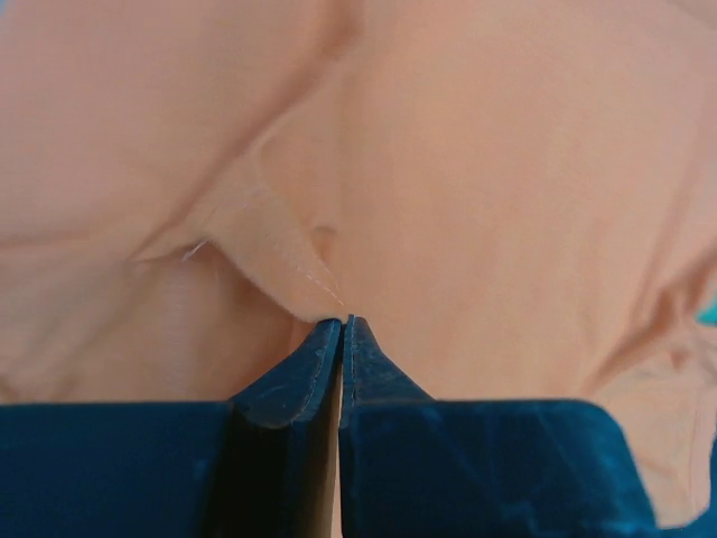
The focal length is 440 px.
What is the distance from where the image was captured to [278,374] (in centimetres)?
9.2

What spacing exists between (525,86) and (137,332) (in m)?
0.176

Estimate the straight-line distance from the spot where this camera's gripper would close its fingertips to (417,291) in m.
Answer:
0.049

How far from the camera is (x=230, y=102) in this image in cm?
14.5

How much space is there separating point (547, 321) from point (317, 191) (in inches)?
5.22

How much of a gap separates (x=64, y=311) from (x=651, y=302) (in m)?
0.272

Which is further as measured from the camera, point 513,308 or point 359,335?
point 513,308

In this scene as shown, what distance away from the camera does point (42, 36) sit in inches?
4.89

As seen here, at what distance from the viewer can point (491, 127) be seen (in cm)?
17.8

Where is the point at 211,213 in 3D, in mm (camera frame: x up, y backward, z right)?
(21, -148, -51)

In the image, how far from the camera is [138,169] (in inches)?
5.58

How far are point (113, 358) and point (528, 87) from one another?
18.9cm

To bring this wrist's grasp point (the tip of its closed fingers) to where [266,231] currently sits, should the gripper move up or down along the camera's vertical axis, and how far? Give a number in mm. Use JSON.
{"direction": "up", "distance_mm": 32}

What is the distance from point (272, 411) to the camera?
70 mm

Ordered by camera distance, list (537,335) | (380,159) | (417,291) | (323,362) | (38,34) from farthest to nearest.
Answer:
(537,335)
(417,291)
(380,159)
(38,34)
(323,362)

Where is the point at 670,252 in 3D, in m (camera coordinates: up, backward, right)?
(0.012, -0.232, 0.165)

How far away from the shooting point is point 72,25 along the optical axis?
12.6 cm

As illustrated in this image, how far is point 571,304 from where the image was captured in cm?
21.9

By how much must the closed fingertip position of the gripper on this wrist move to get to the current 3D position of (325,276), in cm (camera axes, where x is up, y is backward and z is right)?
(1.6, -2.1, -0.8)

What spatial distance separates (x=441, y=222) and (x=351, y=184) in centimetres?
4.3

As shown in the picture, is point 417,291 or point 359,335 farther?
point 417,291

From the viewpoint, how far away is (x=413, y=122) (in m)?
0.167

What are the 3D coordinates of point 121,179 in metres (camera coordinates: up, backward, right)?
(0.031, -0.141, -0.078)

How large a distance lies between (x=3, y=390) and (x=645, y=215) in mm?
279

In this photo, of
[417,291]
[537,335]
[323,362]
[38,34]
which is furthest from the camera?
[537,335]

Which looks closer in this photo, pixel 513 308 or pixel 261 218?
pixel 261 218

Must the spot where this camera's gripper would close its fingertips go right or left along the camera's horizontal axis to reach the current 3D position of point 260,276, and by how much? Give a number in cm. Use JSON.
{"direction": "left", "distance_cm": 3.0}
